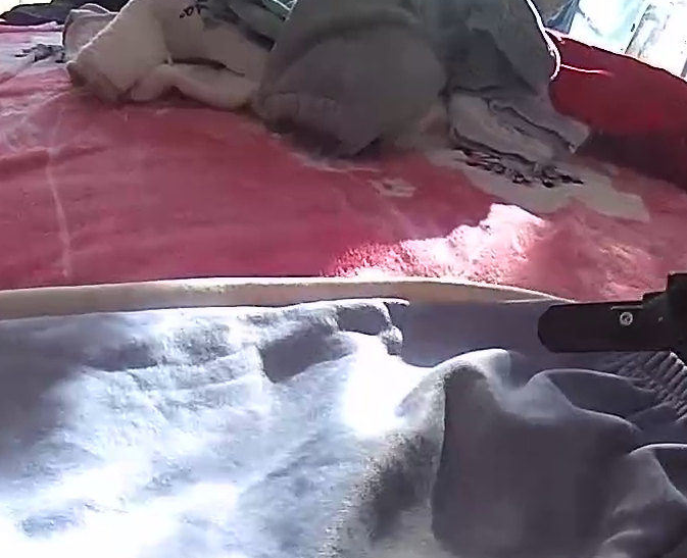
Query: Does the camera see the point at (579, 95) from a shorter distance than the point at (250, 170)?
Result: no
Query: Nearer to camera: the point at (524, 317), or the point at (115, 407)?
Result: point at (115, 407)
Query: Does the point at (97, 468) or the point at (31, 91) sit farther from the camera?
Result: point at (31, 91)
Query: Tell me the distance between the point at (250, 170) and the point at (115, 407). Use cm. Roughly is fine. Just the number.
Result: 27
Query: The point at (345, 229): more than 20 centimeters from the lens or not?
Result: yes
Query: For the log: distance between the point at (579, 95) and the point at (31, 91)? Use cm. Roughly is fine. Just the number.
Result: 50
